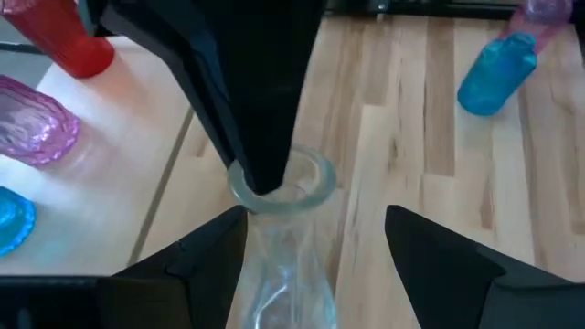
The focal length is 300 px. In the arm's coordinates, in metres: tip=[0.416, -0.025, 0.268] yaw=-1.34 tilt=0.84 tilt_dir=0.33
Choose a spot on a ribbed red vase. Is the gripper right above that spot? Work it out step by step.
Ribbed red vase: pixel (46, 19)
Going straight down, the gripper lands at: (330, 291)
Gap right in the image ~ -0.251 m
Gap up in the image ~ 0.219 m
Image right, in the arm's axes = (cos(yaw), sin(yaw)) = (cos(-1.34), sin(-1.34)) = (0.229, -0.973)
Image up, in the arm's axes = (-sin(yaw), cos(yaw)) = (0.973, 0.229)
Move = gap right * image right + gap up * image up = -0.251 * (0.229, -0.973) + 0.219 * (0.973, 0.229) = (0.156, 0.294) m
Goal = tip + move = (0.416, -0.025) + (0.156, 0.294) = (0.572, 0.269) m
Length of the move = sqrt(0.156**2 + 0.294**2) = 0.333 m
Lined up (within 0.02 m)? 0.333 >= 0.02, so no
